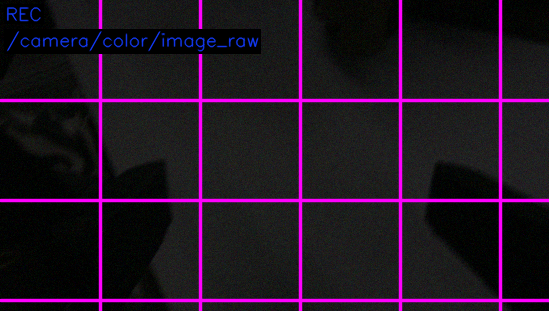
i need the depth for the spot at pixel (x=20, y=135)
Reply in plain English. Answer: The camera is 26.8 cm from the spot at pixel (x=20, y=135).
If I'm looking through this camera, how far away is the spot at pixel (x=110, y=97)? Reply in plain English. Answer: 22.0 cm, roughly.
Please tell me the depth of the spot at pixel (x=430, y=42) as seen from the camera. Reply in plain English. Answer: Somewhere near 24.0 cm.
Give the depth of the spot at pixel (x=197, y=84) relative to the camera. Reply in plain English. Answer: Estimated at 22.4 cm.
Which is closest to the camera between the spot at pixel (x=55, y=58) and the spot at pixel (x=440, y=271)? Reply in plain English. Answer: Closer: the spot at pixel (x=440, y=271)
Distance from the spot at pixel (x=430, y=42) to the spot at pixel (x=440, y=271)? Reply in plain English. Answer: That's roughly 19.0 cm.
